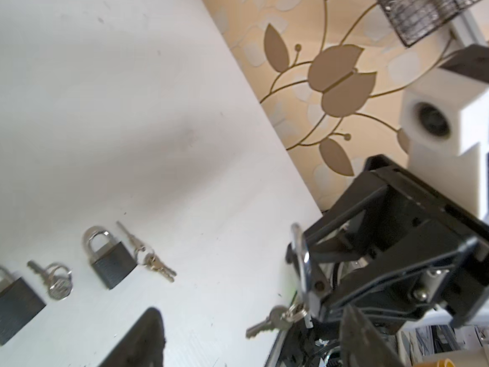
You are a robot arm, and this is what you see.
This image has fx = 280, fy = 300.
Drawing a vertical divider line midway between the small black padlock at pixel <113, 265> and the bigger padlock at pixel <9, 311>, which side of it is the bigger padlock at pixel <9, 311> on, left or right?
left
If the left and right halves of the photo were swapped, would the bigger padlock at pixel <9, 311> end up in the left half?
no
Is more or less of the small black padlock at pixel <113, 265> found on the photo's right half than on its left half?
less
